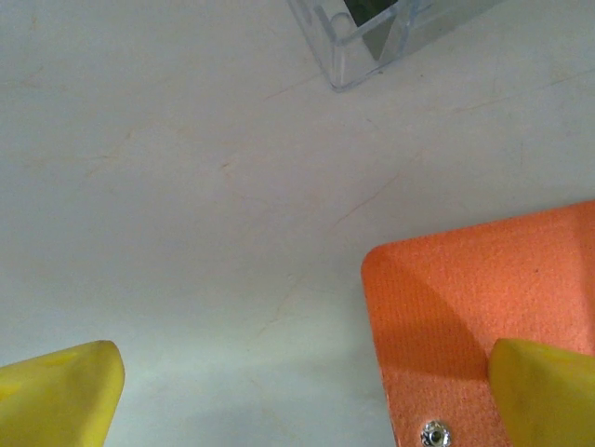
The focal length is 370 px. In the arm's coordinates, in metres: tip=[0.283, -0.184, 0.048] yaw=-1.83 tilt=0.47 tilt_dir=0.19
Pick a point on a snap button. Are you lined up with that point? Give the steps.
Snap button: at (430, 433)
Spot straight below the gripper: (325, 320)
Offset right in the picture ≈ 0.034 m
Offset up in the picture ≈ -0.032 m
Picture right, in the arm's axes = (cos(yaw), sin(yaw)) = (cos(-1.83), sin(-1.83)) = (-0.256, -0.967)
Picture up, in the arm's axes = (-sin(yaw), cos(yaw)) = (0.967, -0.256)
Move = offset right × picture right + offset up × picture up = 0.034 × (-0.256, -0.967) + (-0.032) × (0.967, -0.256) = (-0.040, -0.025) m
New position = tip + move = (0.283, -0.184) + (-0.040, -0.025) = (0.243, -0.209) m
Distance to move = √((-0.040)² + (-0.025)²) = 0.047 m
Lined up (within 0.02 m)? 0.047 ≥ 0.02, so no
